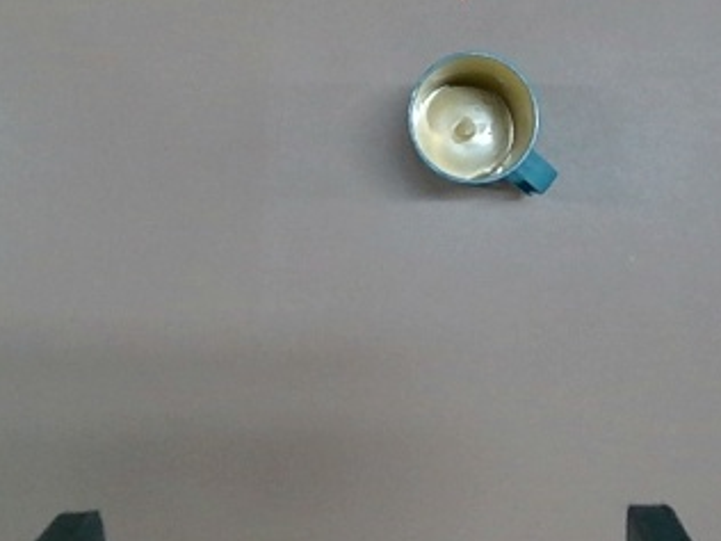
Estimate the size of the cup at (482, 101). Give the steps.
True size ~ 9.3 cm
Edges: (482, 53), (482, 183)
Size in the image = 183 - 53 = 130 px
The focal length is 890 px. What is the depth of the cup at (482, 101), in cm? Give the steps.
Distance = focal length * true size / size in the image = 890 * 9.3 / 130 = 63.7 cm
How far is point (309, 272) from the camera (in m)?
0.64
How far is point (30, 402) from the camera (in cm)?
64.2
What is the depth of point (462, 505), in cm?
64.0
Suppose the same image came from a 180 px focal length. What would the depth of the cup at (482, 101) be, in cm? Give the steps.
Distance = focal length * true size / size in the image = 180 * 9.3 / 130 = 12.9 cm
